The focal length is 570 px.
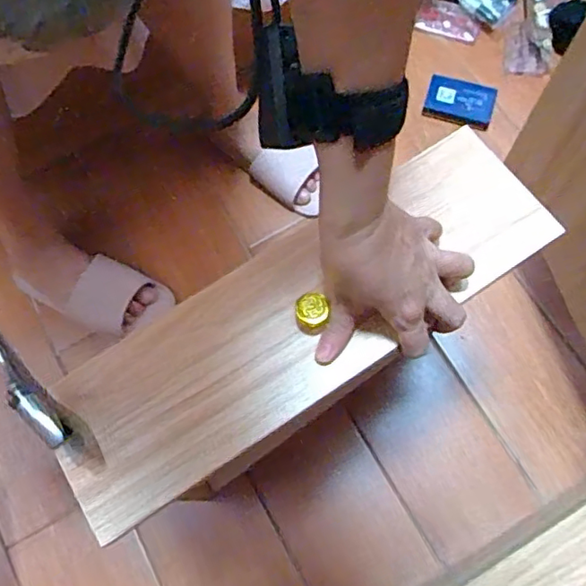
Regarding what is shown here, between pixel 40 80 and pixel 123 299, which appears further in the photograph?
pixel 123 299

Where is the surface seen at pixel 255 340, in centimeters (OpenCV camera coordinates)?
(-2.7, 3.5, 41.5)

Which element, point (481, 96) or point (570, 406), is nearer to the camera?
point (570, 406)

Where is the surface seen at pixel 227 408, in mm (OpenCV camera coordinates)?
(-46, 81, 400)

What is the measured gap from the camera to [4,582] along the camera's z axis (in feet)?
2.293

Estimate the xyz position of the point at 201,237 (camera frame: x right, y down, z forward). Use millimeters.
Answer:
(-137, -82, 846)

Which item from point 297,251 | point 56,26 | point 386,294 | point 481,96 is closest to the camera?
point 386,294

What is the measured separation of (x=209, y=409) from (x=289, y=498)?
1.224 ft

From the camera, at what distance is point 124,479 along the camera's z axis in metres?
0.382

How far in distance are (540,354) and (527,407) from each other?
0.077m

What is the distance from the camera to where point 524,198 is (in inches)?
17.20

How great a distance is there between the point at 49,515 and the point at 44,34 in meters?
0.572

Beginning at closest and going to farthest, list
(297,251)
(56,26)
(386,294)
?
(386,294) → (297,251) → (56,26)

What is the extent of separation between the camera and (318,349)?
405mm

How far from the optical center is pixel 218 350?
0.419m

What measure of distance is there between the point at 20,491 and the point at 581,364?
2.503 feet

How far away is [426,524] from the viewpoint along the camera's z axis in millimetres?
707

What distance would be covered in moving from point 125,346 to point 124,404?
4.4 centimetres

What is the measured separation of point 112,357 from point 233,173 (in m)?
0.504

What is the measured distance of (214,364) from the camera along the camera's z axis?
0.416 metres

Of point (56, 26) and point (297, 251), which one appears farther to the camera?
point (56, 26)

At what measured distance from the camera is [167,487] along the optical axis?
1.258 feet

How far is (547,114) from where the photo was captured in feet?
1.959
